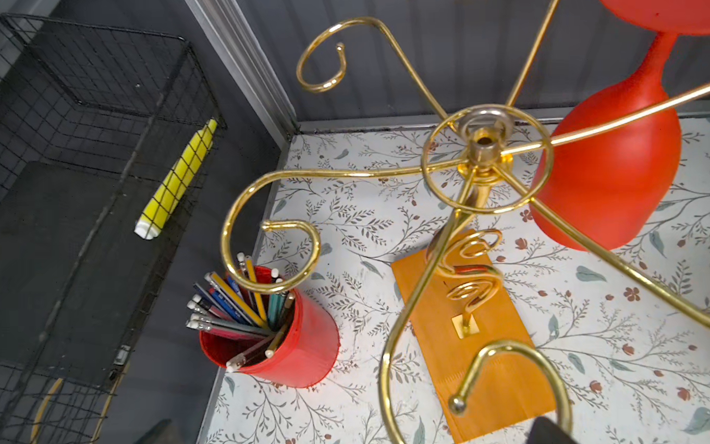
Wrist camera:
Query: how far away is pixel x=340, y=402 from pixel x=565, y=88
Give it in centimetres. Leave out the unit.
Result: 52.6
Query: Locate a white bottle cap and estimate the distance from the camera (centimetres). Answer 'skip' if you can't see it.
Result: skip
Query: How far away does pixel x=42, y=142 sit from the point where this was shot? Give it in centimetres. Leave out the unit.
Result: 30.8
Query: Locate the red pencil pot with one point. Answer 'skip' if you can't see it.
Result: x=307, y=347
